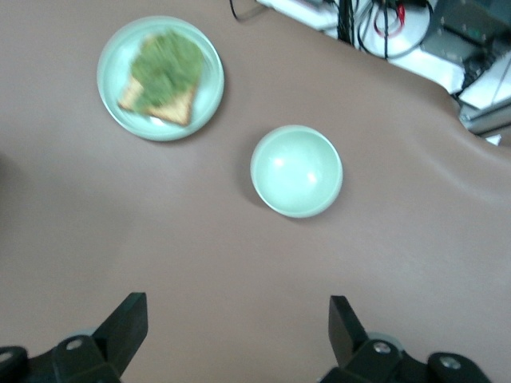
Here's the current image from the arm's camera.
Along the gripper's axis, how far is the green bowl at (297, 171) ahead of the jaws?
353 mm in the pointing direction.
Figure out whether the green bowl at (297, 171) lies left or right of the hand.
Right, I think.
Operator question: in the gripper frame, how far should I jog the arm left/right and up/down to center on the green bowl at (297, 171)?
Shift 74 mm to the right and 69 mm up.
